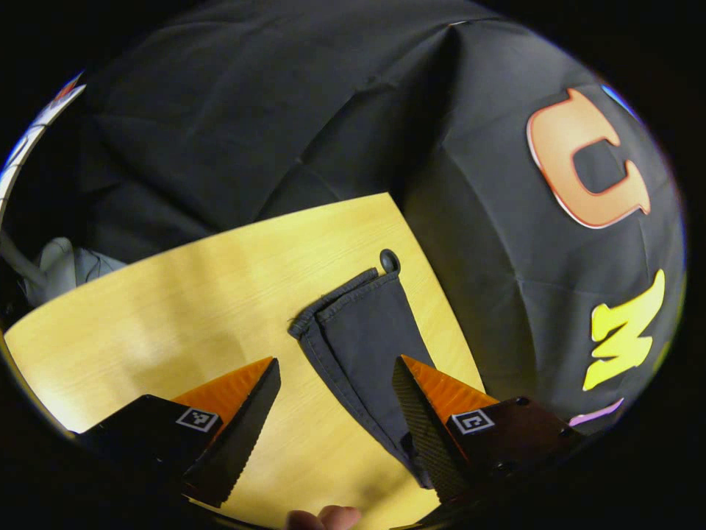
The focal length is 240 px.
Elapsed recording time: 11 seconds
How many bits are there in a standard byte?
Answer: Eight bits
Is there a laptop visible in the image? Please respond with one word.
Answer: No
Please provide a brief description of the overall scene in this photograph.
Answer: A wide-angle view shows a light wooden surface with a folded dark cloth item lying on it, and two black and orange gripper jaws extend into the frame. Black fabric hangs behind and beside the surface, with colourful letter-shaped decorations on the right. A fingertip or two can be seen at the bottom edge.
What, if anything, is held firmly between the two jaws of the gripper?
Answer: Nothing; the jaws are open
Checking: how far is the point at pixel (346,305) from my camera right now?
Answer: 29.8 centimetres
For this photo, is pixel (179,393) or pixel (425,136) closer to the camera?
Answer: Pixel (179,393)
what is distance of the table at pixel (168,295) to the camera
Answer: 17.3 centimetres
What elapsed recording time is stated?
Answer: 11 seconds
